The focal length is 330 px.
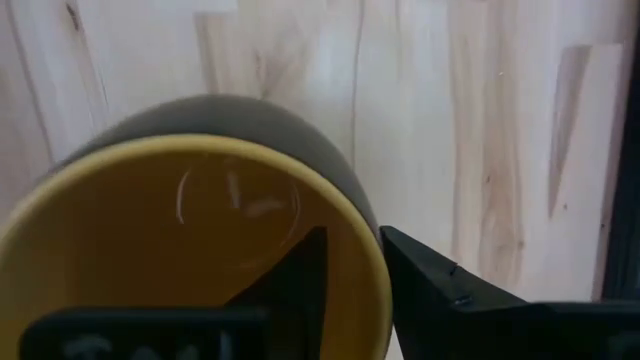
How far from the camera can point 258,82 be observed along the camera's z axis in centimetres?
16.2

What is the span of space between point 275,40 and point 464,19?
102 mm

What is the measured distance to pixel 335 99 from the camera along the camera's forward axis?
0.557 ft

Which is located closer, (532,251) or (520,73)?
(520,73)

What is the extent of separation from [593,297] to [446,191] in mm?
140

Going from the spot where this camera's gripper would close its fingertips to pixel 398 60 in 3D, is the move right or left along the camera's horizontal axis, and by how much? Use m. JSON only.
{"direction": "right", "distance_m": 0.031}

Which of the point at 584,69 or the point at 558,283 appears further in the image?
the point at 558,283

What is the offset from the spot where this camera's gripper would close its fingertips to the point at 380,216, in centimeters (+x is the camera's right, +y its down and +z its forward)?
(2.4, 0.1, 7.7)

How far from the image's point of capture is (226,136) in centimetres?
6.3

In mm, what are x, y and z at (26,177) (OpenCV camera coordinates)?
(-141, -2, 154)

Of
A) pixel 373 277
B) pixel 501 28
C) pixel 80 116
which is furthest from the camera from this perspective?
pixel 501 28

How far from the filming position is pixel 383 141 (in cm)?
17.8

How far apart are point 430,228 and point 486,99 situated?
80 mm

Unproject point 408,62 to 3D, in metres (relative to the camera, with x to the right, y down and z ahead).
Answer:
(0.047, -0.063, 0.172)

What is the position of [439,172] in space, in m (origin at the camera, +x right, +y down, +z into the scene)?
(0.069, -0.005, 0.187)

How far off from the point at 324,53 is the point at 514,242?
0.164 m

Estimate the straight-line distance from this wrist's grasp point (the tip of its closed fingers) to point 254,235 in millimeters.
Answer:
73

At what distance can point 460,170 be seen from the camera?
0.189 meters

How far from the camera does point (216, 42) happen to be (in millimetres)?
156

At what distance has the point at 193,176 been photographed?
0.506 feet

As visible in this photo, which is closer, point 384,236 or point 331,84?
point 384,236

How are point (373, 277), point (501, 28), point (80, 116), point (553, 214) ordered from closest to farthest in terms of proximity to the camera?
point (373, 277) → point (80, 116) → point (501, 28) → point (553, 214)

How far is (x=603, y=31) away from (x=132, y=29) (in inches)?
10.03

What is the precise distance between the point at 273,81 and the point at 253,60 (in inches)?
0.54

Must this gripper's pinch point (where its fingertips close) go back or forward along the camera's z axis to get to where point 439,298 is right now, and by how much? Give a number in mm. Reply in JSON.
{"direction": "back", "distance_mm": 47}

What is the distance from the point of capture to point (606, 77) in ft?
0.631

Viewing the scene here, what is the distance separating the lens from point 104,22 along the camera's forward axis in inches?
5.80
